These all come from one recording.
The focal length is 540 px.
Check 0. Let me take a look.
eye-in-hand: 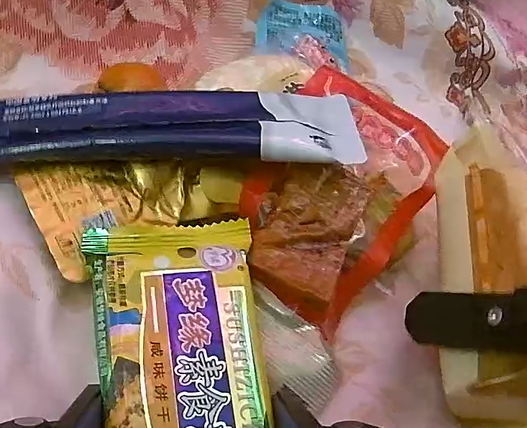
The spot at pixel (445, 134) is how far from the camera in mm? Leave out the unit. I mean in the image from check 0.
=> 336
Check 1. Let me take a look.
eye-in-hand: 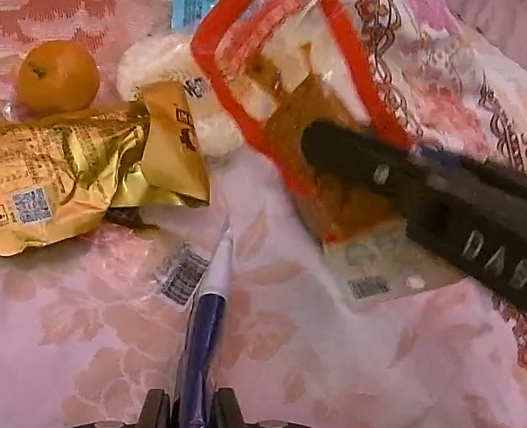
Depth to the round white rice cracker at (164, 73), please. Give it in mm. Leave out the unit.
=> 242
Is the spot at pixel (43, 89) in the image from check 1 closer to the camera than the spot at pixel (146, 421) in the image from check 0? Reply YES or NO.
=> NO
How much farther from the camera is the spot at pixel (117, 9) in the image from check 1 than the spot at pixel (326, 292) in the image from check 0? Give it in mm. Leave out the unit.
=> 85
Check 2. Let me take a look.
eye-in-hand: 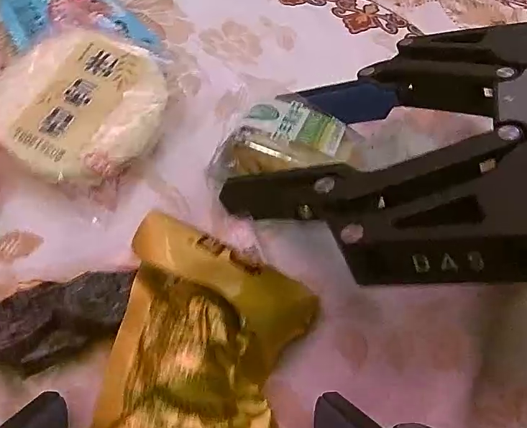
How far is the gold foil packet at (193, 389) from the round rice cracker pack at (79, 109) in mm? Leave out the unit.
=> 119
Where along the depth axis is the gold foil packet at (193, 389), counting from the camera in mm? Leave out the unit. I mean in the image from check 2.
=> 136
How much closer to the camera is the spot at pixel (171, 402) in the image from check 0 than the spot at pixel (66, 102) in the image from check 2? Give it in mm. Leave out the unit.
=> 69
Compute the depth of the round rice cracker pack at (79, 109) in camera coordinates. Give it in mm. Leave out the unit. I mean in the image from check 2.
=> 197
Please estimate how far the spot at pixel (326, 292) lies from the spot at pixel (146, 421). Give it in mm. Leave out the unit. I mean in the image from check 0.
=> 79
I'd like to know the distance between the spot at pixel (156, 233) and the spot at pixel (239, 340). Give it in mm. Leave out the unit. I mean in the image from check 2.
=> 41
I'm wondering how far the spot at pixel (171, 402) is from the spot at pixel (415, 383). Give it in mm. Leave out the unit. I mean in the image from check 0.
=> 105
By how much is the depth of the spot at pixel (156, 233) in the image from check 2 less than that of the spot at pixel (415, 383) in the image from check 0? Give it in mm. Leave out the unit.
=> 34
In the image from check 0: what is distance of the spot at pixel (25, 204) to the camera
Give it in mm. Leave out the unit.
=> 178
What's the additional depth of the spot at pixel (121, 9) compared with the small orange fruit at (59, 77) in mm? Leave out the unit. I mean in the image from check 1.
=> 58
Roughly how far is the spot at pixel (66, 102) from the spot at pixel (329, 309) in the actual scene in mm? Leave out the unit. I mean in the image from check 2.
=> 126
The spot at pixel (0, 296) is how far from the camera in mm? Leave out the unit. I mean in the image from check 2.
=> 167
